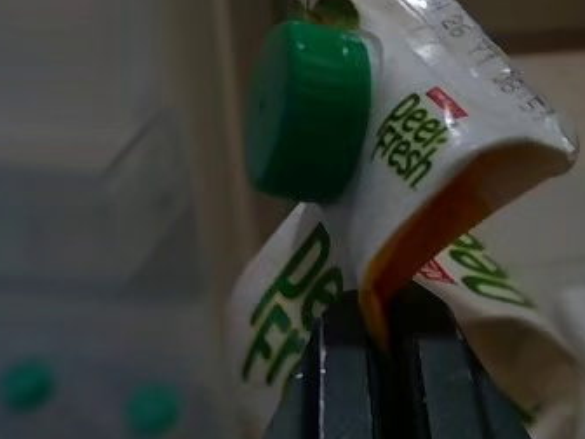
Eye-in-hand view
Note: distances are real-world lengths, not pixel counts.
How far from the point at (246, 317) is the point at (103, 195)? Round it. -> My estimate is 0.24 m.
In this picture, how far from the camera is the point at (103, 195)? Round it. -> I'd say 0.37 m.
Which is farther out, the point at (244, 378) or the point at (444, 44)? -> The more distant is the point at (244, 378).
